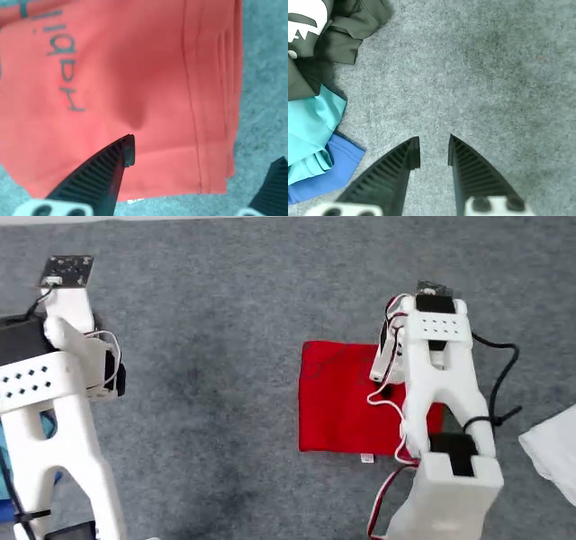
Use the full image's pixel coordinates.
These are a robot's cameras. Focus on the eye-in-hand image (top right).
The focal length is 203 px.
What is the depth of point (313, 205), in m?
0.263
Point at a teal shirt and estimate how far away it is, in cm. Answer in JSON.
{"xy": [312, 130], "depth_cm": 21.7}
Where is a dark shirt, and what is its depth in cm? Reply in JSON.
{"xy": [341, 27], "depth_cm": 20.1}
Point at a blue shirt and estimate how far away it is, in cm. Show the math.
Pixel: (319, 180)
Endpoints: (303, 201), (353, 143)
Span in pixels = √((353 - 303)² + (201 - 143)²) = 77 px
Real span ≈ 9.0 cm
Distance = focal length × real span / span in pixels = 203 × 9.0 / 77 = 23.7 cm
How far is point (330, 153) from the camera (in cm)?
25.0
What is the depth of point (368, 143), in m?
0.246
